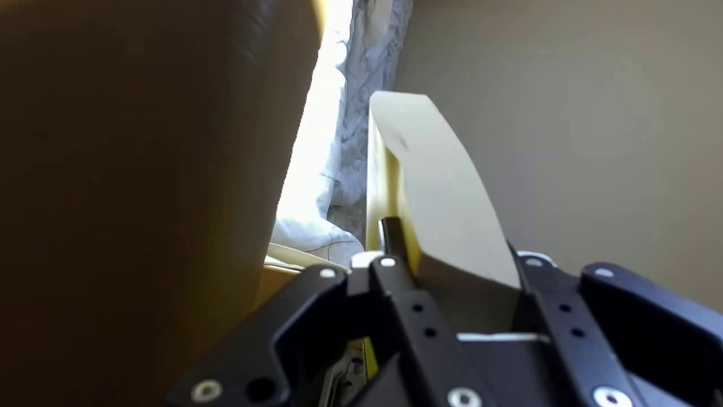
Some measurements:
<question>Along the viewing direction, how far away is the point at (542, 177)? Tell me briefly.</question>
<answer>Looks like 5.7 feet.</answer>
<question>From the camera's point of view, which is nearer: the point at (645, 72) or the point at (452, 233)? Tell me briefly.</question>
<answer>The point at (452, 233), by the look of it.</answer>
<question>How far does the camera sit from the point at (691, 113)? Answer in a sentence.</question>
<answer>It's 5.1 feet away.</answer>
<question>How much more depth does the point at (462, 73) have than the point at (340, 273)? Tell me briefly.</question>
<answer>About 5.5 feet further away.</answer>
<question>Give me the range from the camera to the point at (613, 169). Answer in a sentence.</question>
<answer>The point at (613, 169) sits about 5.4 feet away.</answer>
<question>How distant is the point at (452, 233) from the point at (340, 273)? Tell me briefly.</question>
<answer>approx 0.1 feet</answer>
